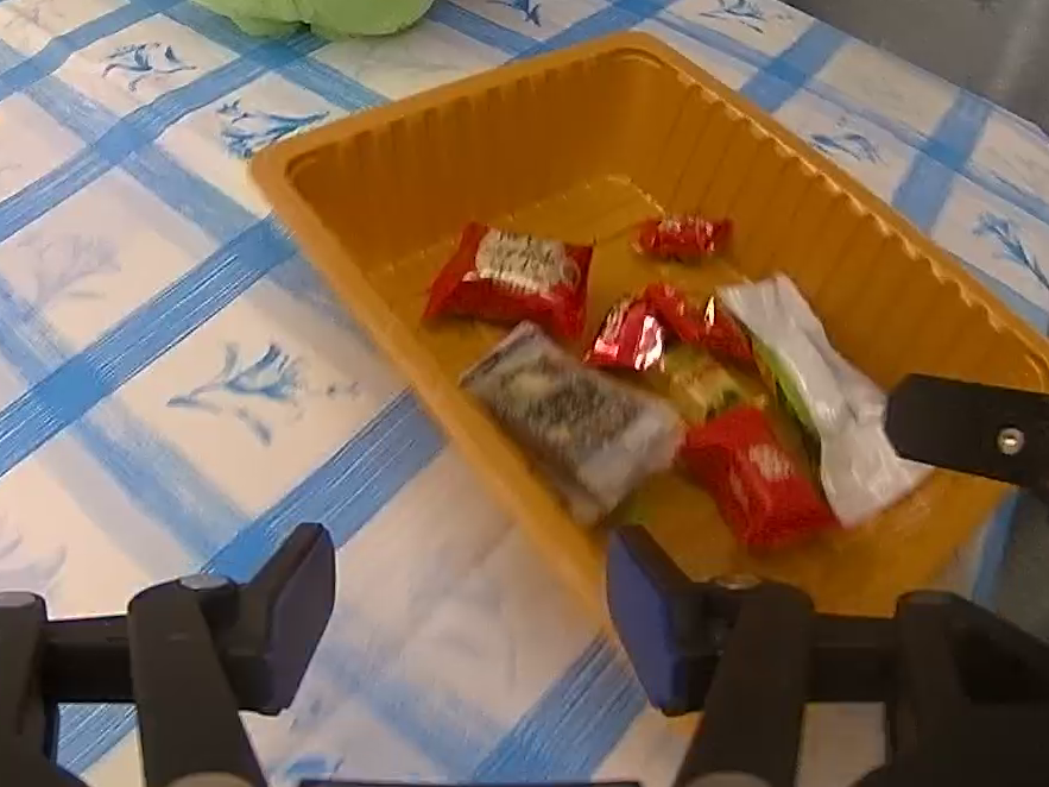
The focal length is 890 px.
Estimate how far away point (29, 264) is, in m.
0.390
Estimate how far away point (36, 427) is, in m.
0.330
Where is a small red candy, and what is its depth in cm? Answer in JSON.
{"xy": [683, 237], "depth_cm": 39.5}
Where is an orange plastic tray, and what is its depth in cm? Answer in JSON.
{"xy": [591, 140], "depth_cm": 42.9}
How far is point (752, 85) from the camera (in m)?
0.532
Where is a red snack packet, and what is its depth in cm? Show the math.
Location: (505, 279)
Opposite edges: (442, 269), (586, 290)
Size in pixels = sqrt((586 - 442)^2 + (290 - 269)^2) = 146 px
True size ≈ 6.0 cm
Depth = focal length * true size / size in pixels = 890 * 6.0 / 146 = 36.6 cm
